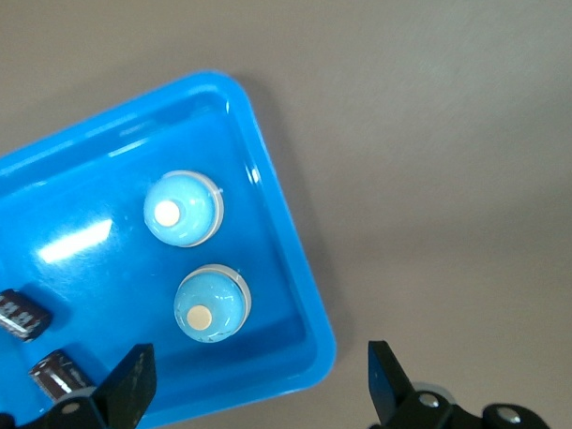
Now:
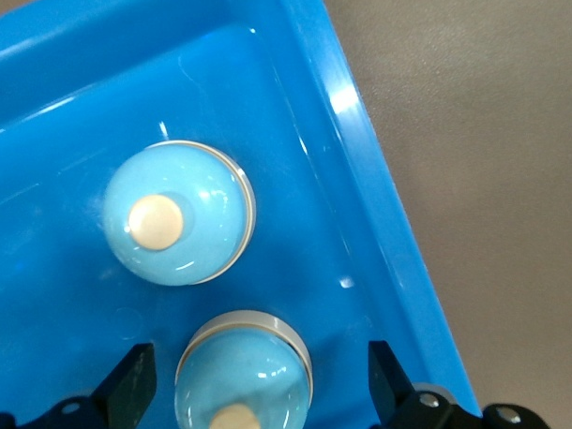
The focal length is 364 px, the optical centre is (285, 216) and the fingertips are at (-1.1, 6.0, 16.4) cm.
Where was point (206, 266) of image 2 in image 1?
[193, 236]
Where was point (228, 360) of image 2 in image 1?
[201, 286]
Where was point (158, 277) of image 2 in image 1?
[169, 240]
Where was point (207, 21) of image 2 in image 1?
[200, 111]
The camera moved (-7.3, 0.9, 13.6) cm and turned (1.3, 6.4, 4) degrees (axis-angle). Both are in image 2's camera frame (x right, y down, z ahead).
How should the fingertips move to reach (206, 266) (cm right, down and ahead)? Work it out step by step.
In image 1: (193, 236)
Lens distortion: small
With the camera's turn undone = (193, 236) rotated by (-1.3, -6.4, -4) degrees = (150, 253)
Parallax in x = 150 − 206 = -56 px
Pixels from centre = 150 − 285 = -135 px
Depth = (focal length × move right − pixels from centre × move ahead) ÷ parallax = (364 × (-7.3) − (-135) × 13.6) ÷ (-56) = (-2657.2 − (-1836)) ÷ (-56) = -821.2 ÷ (-56) = 14.7 cm
Right of the camera = (x − centre x) × depth ÷ focal length = (206 − 285) × 14.7 ÷ 364 = -3.2 cm
Down from the camera = (y − centre y) × depth ÷ focal length = (266 − 216) × 14.7 ÷ 364 = 2.0 cm
From the fingertips = (right, down, depth) − fingertips = (-3.2, 2.0, 14.7) − (-1.1, 6.0, 16.4) = (-2.1, -4.0, -1.7) cm
Is that point where the fingertips would close? no
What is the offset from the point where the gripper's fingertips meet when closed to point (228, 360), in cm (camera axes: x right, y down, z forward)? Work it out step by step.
In image 1: (201, 286)
Lens distortion: small
With the camera's turn undone = (201, 286) rotated by (-1.3, -6.4, -4) degrees = (162, 304)
Parallax in x = 162 − 228 = -66 px
Pixels from centre = 162 − 285 = -123 px
Depth = (focal length × move right − pixels from centre × move ahead) ÷ parallax = (364 × (-7.3) − (-123) × 13.6) ÷ (-66) = (-2657.2 − (-1672.8)) ÷ (-66) = -984.4 ÷ (-66) = 14.9 cm
Right of the camera = (x − centre x) × depth ÷ focal length = (228 − 285) × 14.9 ÷ 364 = -2.3 cm
Down from the camera = (y − centre y) × depth ÷ focal length = (360 − 216) × 14.9 ÷ 364 = 5.9 cm
From the fingertips = (right, down, depth) − fingertips = (-2.3, 5.9, 14.9) − (-1.1, 6.0, 16.4) = (-1.2, -0.1, -1.5) cm
Is that point where the fingertips would close? yes
